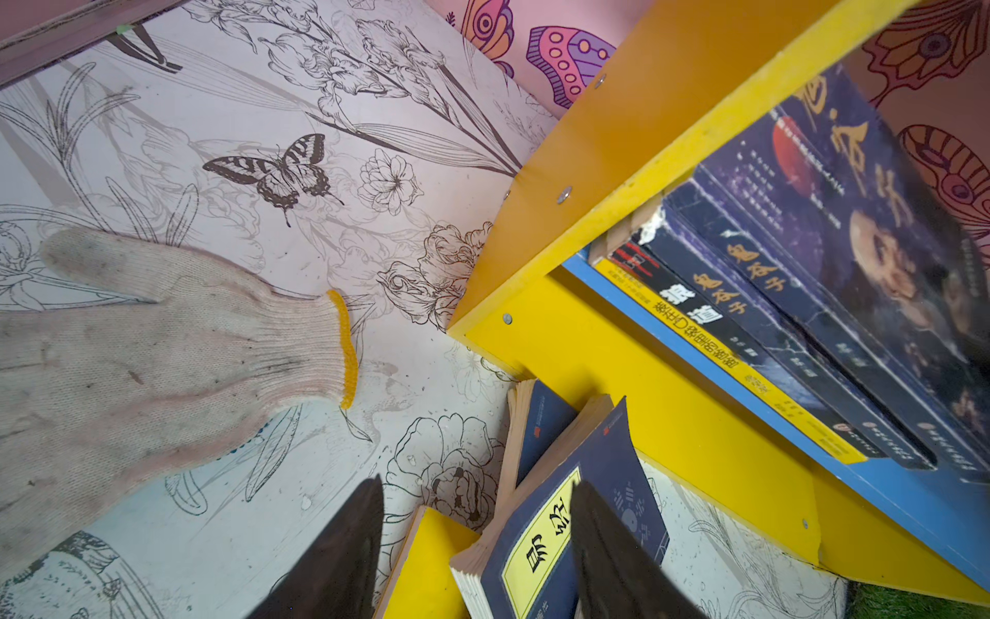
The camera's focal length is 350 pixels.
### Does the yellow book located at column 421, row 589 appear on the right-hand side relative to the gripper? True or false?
False

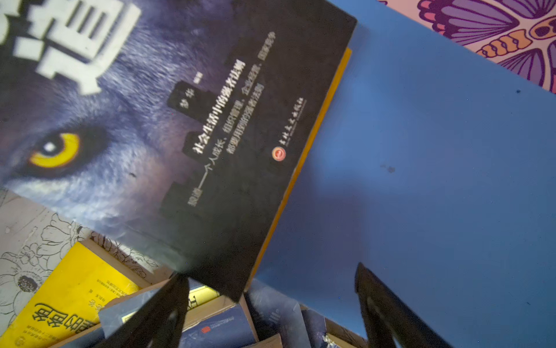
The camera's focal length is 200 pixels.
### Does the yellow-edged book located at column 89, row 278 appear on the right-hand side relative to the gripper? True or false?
False

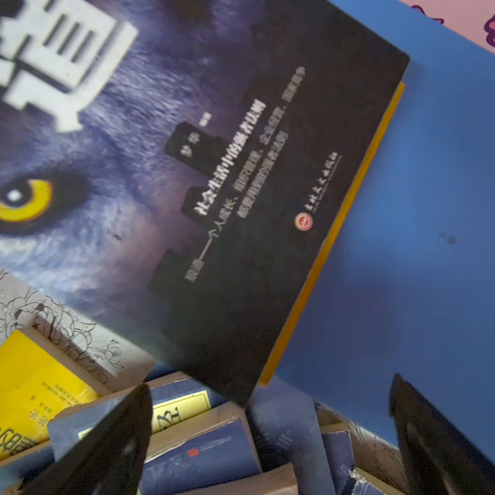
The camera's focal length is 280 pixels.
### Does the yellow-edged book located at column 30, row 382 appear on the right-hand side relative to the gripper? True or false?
False

